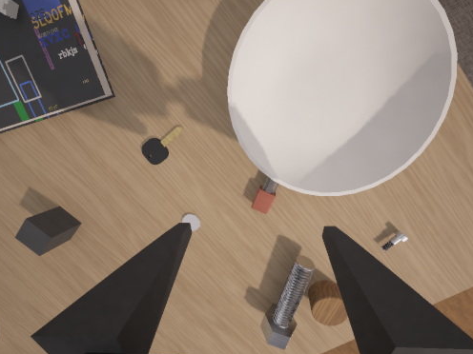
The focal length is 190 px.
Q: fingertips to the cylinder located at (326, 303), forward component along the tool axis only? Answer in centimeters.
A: 2.0 centimeters
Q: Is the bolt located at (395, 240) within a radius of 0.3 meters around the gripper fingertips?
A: yes
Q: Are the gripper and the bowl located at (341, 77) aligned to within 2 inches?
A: no
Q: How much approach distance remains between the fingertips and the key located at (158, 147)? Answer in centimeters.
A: 8.3 centimeters
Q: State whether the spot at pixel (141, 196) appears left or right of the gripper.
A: left
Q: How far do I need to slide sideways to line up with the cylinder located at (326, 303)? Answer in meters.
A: 0.068 meters to the right
